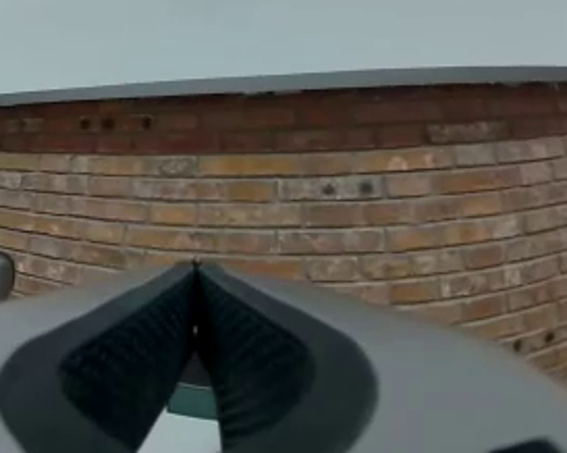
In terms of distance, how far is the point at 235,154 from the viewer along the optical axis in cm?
73.5

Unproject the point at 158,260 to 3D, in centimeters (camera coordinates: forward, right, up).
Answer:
(73.7, -28.9, -9.3)

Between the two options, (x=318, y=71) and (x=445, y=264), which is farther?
(x=445, y=264)

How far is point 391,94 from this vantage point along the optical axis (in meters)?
0.740

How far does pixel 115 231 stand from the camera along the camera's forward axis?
0.731 metres

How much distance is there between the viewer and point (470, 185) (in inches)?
29.78

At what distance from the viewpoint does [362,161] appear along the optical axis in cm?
74.4

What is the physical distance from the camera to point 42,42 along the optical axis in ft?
1.834

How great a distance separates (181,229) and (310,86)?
44.9 centimetres

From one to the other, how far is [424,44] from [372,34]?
11.6cm

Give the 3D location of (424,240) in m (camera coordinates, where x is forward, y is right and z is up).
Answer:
(0.756, 0.323, -0.042)

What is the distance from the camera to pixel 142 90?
2.030 ft

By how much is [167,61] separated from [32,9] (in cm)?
51.6

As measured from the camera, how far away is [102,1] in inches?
22.02

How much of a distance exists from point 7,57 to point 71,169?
38.8cm

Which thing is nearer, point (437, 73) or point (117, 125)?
point (437, 73)

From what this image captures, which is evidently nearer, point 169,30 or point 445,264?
point 169,30

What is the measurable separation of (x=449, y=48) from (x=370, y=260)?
1.606ft

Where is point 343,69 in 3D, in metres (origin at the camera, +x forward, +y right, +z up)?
(0.593, 0.135, 0.304)

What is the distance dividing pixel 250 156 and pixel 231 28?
305mm

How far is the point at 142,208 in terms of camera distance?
2.402ft
